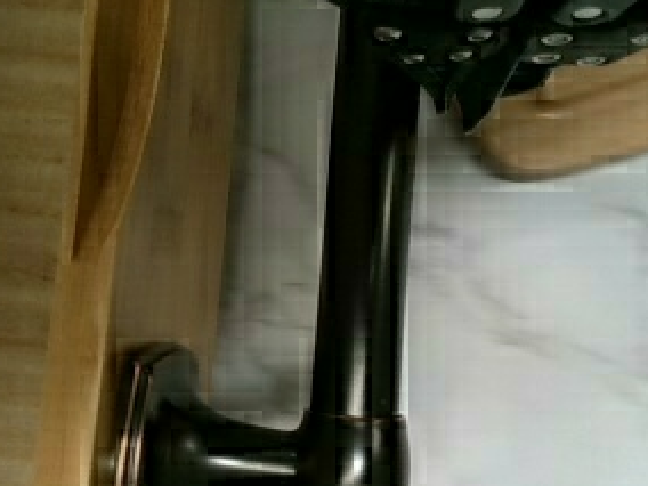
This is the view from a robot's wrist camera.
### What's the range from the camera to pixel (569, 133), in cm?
Depth: 24.1 cm.

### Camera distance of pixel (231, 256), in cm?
Around 26.0 cm.

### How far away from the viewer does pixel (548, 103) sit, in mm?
I'd estimate 242 mm.

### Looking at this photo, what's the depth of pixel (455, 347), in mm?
Close to 251 mm.

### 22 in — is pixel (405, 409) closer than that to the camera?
Yes.

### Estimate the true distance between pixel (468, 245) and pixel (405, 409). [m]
About 0.063 m apart.

